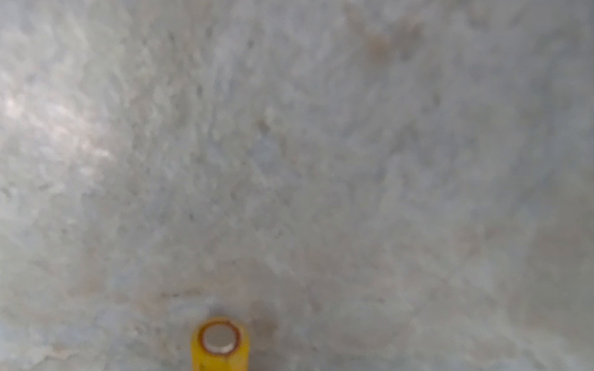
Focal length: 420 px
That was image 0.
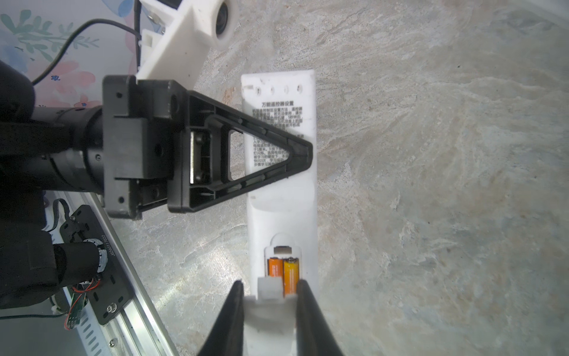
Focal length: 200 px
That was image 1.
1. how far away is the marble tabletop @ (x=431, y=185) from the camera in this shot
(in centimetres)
It's roughly 27.3 cm from the lens.
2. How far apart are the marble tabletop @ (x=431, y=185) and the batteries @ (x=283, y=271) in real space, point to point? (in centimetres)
Approximately 26.0 cm.
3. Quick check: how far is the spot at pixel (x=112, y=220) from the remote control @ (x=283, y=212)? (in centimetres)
About 39.2 cm, straight-line.
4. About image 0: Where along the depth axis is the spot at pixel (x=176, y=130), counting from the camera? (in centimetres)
About 6.0 cm from the camera.
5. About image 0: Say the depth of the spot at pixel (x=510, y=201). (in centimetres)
Its depth is about 7.2 cm.
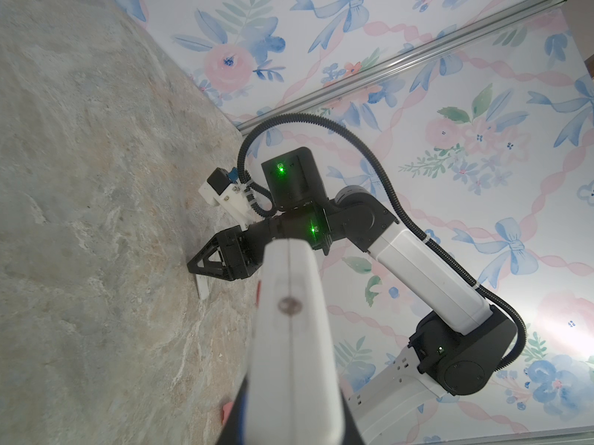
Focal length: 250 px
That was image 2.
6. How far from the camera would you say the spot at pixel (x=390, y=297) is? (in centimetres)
It's about 73.8 cm away.
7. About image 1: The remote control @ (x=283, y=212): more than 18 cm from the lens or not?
no
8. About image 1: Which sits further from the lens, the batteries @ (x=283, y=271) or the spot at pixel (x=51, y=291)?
It would be the spot at pixel (x=51, y=291).
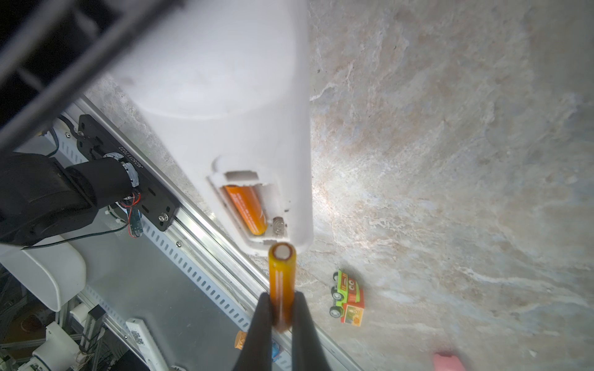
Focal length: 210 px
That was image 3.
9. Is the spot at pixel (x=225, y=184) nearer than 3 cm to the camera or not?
no
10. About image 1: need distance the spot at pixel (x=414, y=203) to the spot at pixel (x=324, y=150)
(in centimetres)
The distance is about 14.0 cm.
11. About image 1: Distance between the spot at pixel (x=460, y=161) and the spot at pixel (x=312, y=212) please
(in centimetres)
Roughly 27.5 cm.
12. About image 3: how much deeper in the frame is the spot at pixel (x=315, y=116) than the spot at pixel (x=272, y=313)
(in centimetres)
12.2 cm.
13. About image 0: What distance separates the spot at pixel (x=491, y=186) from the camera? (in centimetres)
The spot at pixel (x=491, y=186) sits about 7.1 cm away.
